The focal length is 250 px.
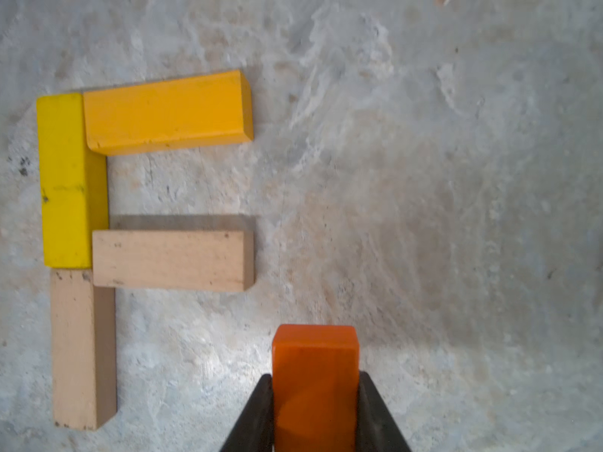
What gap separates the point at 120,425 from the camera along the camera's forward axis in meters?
0.163

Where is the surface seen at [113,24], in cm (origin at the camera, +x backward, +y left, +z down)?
(-16.6, 11.5, -11.5)

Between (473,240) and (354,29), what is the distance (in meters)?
0.123

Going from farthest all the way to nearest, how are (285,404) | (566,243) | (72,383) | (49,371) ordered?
(49,371) → (72,383) → (566,243) → (285,404)

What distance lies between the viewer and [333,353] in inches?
3.06

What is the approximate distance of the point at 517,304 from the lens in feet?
0.414

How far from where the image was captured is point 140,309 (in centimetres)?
16.1

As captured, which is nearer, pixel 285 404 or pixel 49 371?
pixel 285 404

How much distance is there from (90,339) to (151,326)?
3.1cm

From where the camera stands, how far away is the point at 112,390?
0.521 feet

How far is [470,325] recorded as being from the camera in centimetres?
13.0

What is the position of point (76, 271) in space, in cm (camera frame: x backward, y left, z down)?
(-15.1, 13.1, 2.5)

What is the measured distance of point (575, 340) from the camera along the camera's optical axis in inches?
4.79

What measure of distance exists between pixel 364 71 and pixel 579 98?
0.106 metres

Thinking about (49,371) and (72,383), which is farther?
(49,371)

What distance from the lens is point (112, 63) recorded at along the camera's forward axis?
6.53 inches

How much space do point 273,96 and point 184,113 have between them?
0.049 m

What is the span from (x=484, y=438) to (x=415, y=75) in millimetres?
185

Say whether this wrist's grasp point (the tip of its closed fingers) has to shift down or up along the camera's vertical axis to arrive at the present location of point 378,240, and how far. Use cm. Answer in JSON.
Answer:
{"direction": "up", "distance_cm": 4.8}

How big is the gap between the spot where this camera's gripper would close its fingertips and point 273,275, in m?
0.065

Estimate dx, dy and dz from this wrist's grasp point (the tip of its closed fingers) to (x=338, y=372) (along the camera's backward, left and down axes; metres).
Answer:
(0.015, -0.008, -0.012)

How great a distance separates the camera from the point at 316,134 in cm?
14.5

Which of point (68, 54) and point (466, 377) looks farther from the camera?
point (68, 54)

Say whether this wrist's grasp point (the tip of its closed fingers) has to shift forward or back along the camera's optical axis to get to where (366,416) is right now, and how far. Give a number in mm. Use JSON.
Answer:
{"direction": "back", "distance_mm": 22}

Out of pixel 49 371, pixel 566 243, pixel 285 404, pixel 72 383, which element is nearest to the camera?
pixel 285 404

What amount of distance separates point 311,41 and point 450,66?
75 millimetres

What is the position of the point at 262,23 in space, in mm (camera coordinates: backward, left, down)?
(-151, 22, -107)
